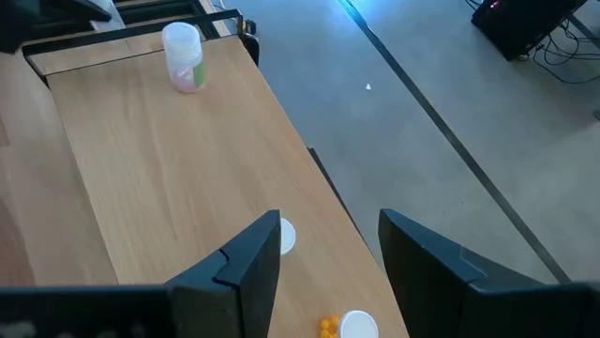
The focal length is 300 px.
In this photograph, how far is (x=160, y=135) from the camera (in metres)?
0.285

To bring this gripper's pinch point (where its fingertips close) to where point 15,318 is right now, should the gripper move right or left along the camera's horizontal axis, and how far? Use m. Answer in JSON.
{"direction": "left", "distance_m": 0.044}

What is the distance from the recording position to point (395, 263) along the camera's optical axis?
0.091 metres

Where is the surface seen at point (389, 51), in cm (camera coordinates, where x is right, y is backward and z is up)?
(54.7, -198.7, 77.3)

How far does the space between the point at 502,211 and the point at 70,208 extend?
6.064ft

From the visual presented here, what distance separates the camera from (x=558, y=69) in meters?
2.353

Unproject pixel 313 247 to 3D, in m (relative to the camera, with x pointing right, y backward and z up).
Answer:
(0.007, -0.274, -0.071)

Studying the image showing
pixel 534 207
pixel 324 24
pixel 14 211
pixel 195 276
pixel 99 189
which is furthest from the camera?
pixel 324 24

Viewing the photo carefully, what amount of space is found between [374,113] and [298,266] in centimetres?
156.0

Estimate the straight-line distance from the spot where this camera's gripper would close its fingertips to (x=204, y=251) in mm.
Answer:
178

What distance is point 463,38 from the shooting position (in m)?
2.247

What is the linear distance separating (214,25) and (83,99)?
167 mm

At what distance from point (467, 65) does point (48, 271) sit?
7.946 feet

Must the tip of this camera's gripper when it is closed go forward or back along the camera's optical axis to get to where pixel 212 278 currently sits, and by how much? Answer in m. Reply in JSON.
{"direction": "back", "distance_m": 0.049}

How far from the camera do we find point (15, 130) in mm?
393

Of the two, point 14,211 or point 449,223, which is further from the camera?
point 449,223

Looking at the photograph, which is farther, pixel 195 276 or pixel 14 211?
pixel 14 211

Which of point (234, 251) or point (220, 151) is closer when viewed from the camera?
point (234, 251)

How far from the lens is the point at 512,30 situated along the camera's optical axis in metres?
2.181

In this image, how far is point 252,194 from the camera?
0.282 meters

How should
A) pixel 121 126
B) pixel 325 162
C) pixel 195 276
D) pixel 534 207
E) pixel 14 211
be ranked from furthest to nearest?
pixel 534 207, pixel 325 162, pixel 14 211, pixel 121 126, pixel 195 276

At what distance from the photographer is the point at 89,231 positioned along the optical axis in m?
0.365

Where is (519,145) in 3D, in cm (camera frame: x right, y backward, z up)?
(134.0, -188.4, 14.3)

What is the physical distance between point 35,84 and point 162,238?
1.212 ft

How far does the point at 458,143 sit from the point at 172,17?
5.503 ft

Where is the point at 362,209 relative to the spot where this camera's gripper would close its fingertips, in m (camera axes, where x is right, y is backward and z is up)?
(0.255, -1.327, -0.175)

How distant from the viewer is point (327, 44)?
1.877 metres
